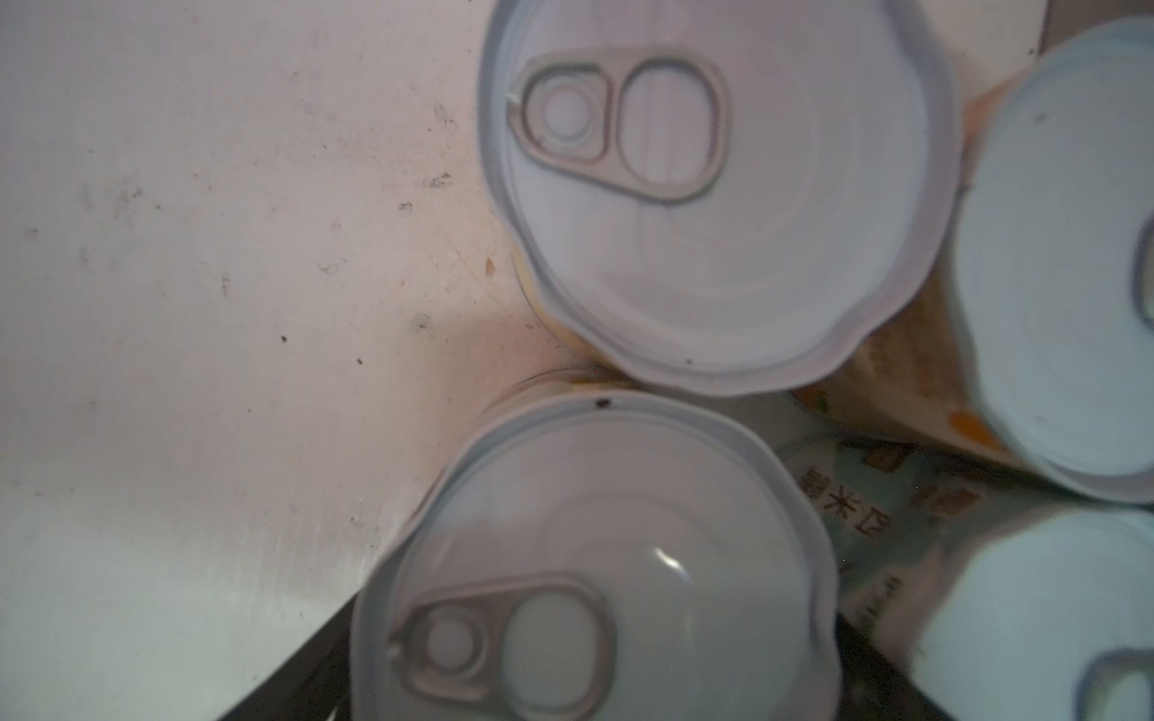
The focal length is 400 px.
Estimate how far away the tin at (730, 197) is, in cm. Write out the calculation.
Physical size ≈ 7.1 cm
Edge pixels: (492, 197), (953, 197)
Size in pixels = 953 − 492 = 461 px
Depth = focal length × physical size / size in pixels = 400 × 7.1 / 461 = 6.2 cm
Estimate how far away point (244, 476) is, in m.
0.113
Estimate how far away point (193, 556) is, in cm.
11.2
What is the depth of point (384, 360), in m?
0.115
